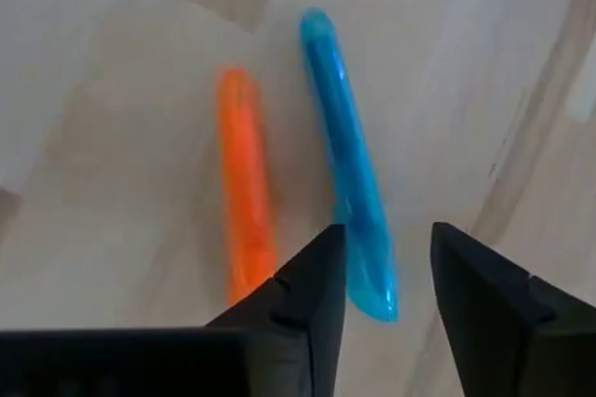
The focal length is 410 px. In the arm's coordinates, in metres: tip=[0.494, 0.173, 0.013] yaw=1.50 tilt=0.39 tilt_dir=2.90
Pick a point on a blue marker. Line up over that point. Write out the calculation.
Blue marker: pixel (346, 162)
Where the gripper would land: (390, 236)
Offset right in the picture ≈ -0.011 m
Offset up in the picture ≈ 0.020 m
Picture right, in the arm's axes = (cos(yaw), sin(yaw)) = (cos(1.50), sin(1.50)) = (0.071, 0.997)
Picture up, in the arm's axes = (-sin(yaw), cos(yaw)) = (-0.997, 0.071)
Move = offset right * picture right + offset up * picture up = -0.011 * (0.071, 0.997) + 0.020 * (-0.997, 0.071) = (-0.021, -0.010) m
Target = tip + move = (0.494, 0.173) + (-0.021, -0.010) = (0.473, 0.163) m
Length of the move = sqrt((-0.021)^2 + (-0.010)^2) = 0.023 m
Lined up before moving (within 0.02 m)? 0.023 >= 0.02, so no
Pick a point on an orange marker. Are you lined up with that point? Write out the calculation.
Orange marker: pixel (241, 182)
Where the gripper would land: (390, 236)
Offset right in the picture ≈ -0.040 m
Offset up in the picture ≈ 0.015 m
Picture right, in the arm's axes = (cos(yaw), sin(yaw)) = (cos(1.50), sin(1.50)) = (0.071, 0.997)
Picture up, in the arm's axes = (-sin(yaw), cos(yaw)) = (-0.997, 0.071)
Move = offset right * picture right + offset up * picture up = -0.040 * (0.071, 0.997) + 0.015 * (-0.997, 0.071) = (-0.018, -0.039) m
Target = tip + move = (0.494, 0.173) + (-0.018, -0.039) = (0.476, 0.134) m
Length of the move = sqrt((-0.018)^2 + (-0.039)^2) = 0.043 m
Lined up (within 0.02 m)? 0.043 >= 0.02, so no
